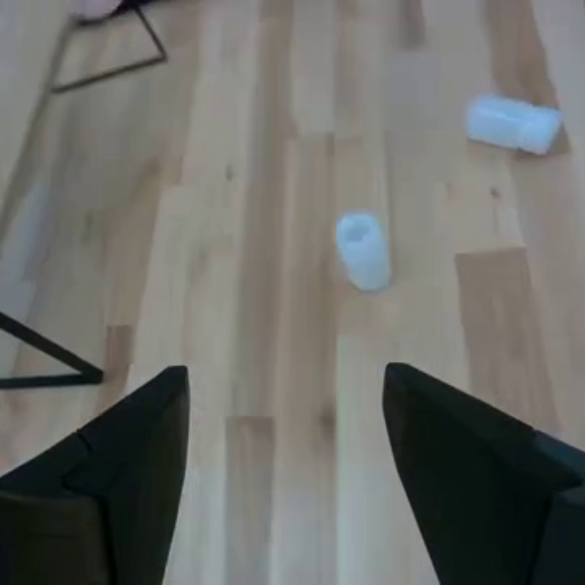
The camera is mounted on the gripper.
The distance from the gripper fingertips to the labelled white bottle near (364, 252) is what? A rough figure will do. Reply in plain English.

About 260 millimetres straight-line.

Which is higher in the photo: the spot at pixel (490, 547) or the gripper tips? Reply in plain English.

The gripper tips are higher in the photo.

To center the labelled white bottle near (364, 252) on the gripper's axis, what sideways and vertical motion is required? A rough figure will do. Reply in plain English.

It's 74 millimetres to the right and 36 millimetres down.

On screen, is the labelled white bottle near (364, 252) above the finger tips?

Yes.

